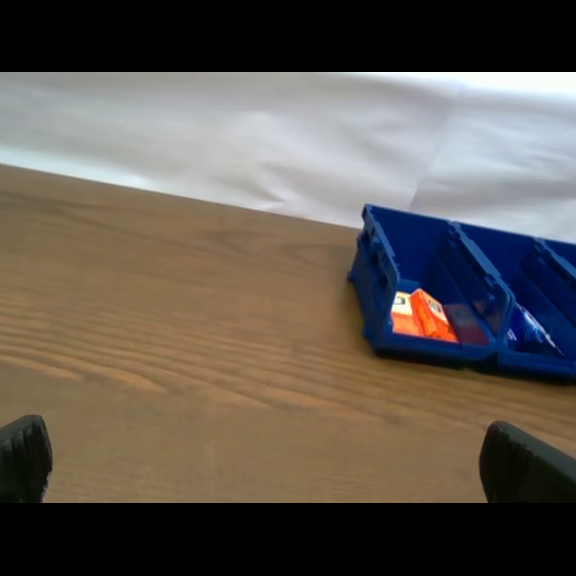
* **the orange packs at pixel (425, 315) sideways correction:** right 14 cm
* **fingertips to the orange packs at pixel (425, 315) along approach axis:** 29 cm
